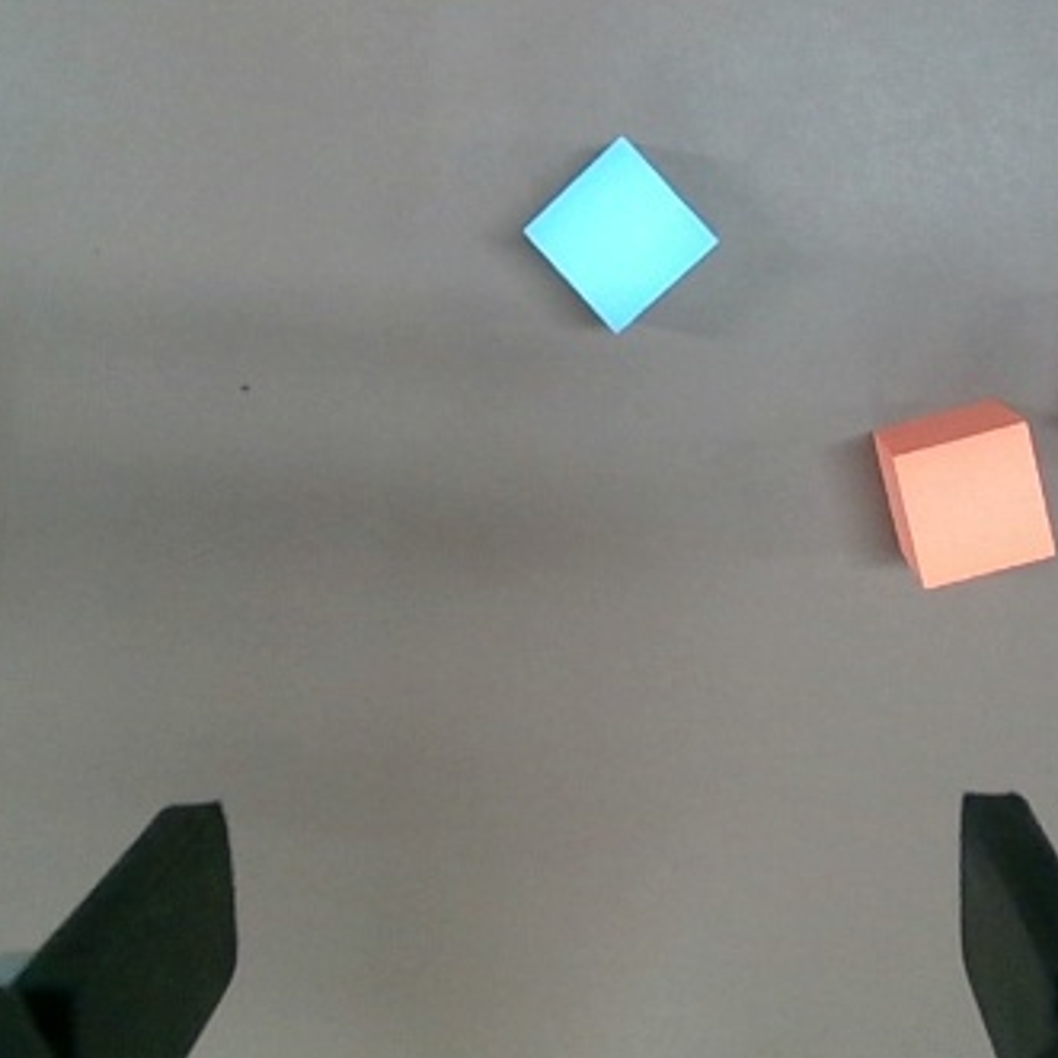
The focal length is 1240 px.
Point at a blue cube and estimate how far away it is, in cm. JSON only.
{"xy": [618, 234], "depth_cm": 52.5}
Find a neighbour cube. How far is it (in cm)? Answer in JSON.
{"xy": [960, 468], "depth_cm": 53.7}
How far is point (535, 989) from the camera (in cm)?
63.3
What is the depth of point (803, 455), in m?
0.595
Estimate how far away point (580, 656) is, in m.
0.609
